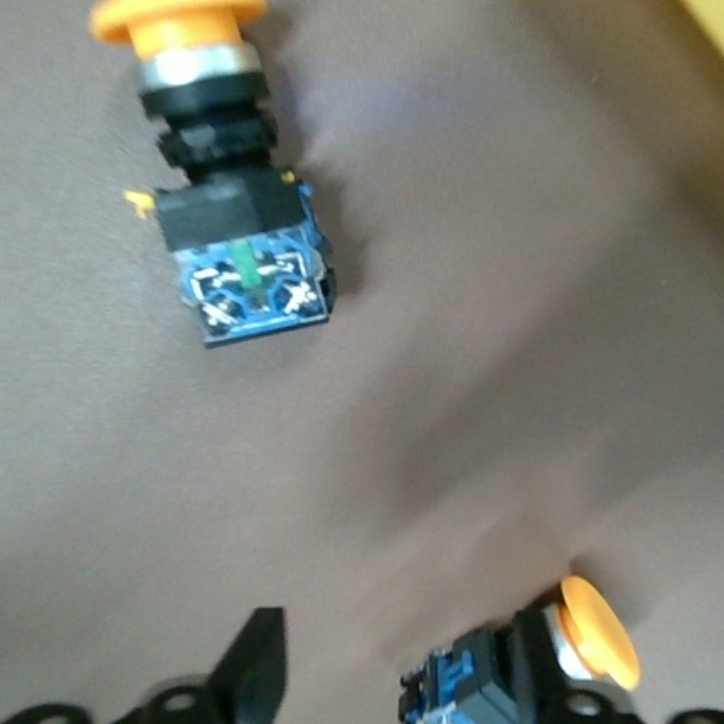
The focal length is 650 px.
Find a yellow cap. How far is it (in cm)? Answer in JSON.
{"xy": [590, 623], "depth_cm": 20.5}
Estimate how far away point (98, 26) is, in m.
0.14
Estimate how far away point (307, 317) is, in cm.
16.3
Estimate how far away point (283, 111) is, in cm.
17.3
